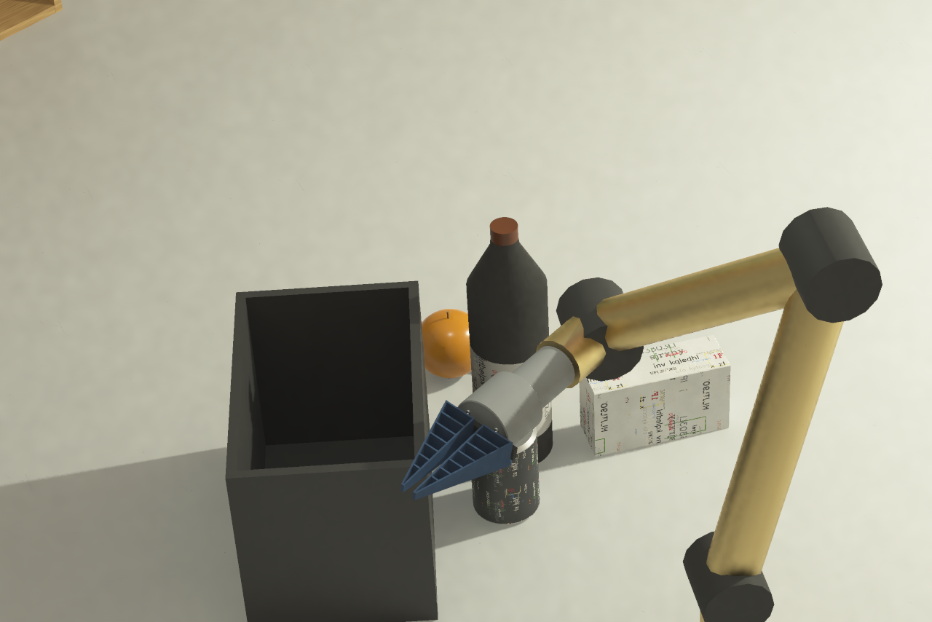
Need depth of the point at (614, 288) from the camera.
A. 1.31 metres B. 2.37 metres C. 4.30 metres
B

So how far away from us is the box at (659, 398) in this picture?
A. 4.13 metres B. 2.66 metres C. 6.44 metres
B

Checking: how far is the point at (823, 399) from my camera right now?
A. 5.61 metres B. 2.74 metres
B

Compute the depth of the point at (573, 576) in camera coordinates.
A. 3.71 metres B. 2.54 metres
B

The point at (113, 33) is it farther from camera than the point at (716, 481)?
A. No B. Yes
B

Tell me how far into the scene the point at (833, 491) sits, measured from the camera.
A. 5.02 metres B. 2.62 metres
B

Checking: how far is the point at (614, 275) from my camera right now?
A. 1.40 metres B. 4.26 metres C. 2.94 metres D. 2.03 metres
C

